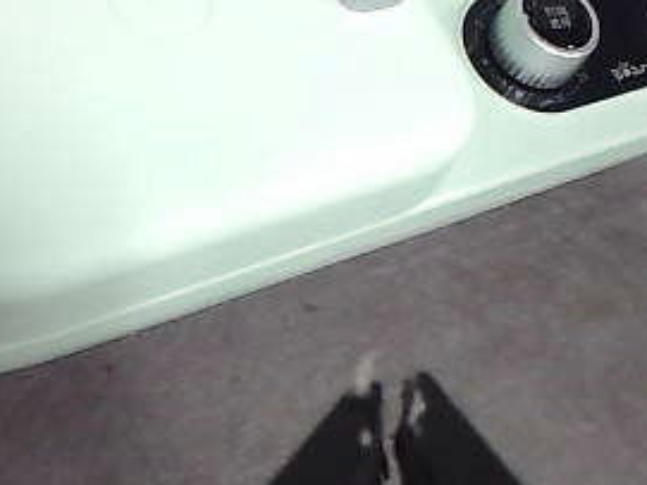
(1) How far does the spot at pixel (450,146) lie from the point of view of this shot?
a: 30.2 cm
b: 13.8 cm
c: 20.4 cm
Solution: a
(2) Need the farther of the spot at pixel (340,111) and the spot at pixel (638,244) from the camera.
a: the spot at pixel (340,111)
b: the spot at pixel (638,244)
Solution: b
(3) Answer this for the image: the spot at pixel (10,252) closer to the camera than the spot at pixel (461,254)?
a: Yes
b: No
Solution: a
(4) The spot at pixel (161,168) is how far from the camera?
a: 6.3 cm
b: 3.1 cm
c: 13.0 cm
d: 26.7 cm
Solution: d
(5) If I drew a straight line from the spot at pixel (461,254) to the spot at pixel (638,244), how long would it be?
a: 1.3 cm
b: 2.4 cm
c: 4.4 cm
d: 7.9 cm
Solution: d
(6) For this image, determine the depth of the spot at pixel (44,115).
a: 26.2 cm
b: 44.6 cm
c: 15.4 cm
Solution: a
